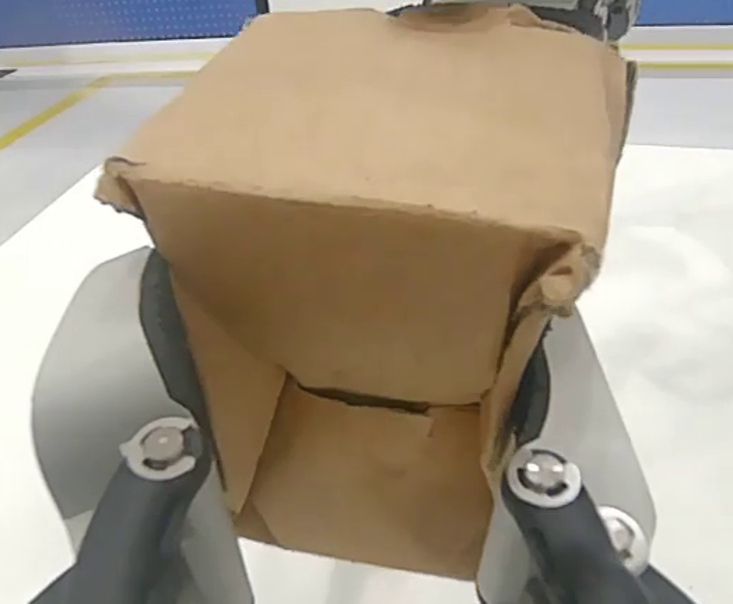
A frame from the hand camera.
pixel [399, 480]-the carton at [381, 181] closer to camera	carton at [381, 181]
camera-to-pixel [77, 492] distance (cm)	9.0
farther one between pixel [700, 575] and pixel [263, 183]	pixel [700, 575]
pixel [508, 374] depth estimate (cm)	11.0
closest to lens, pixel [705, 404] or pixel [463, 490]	pixel [463, 490]
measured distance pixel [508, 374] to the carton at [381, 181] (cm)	3.8
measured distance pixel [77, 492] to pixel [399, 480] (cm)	6.6
